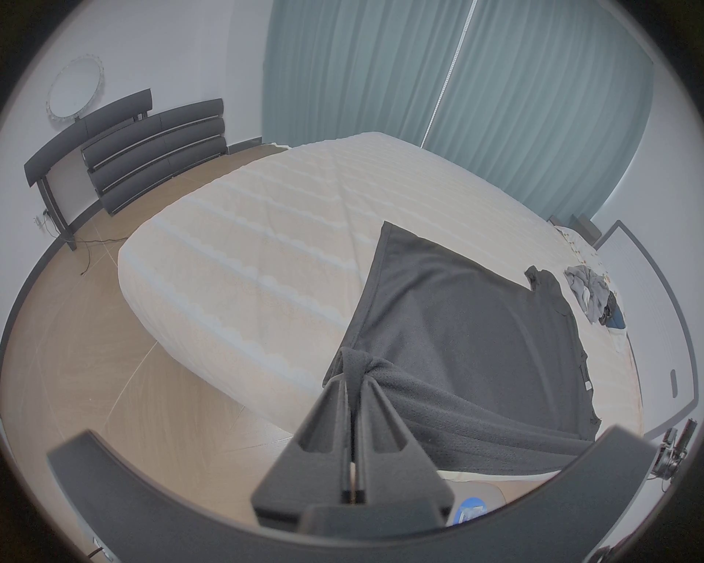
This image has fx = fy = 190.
Work out which of pixel [463, 189] and pixel [296, 187] is closer to the camera. Answer in a sentence. Answer: For pixel [463, 189] versus pixel [296, 187], closer to the camera is pixel [296, 187].
Estimate depth: pixel [199, 260]. Use cm. Answer in a sentence. Answer: The distance between the lens and pixel [199, 260] is 21.6cm.
Please estimate how far pixel [192, 319] lies from pixel [463, 189]. Use cm. Answer in a sentence. Answer: Going straight from pixel [192, 319] to pixel [463, 189] covers 90.8cm.
What's the distance between pixel [296, 187] and pixel [258, 273]? Use cm. Answer in a sentence. Answer: A straight line from pixel [296, 187] to pixel [258, 273] would be 23.7cm long.
What distance separates pixel [176, 232] from the camera? Use cm. Answer in a sentence. Answer: The camera sees pixel [176, 232] at a depth of 23.1cm.
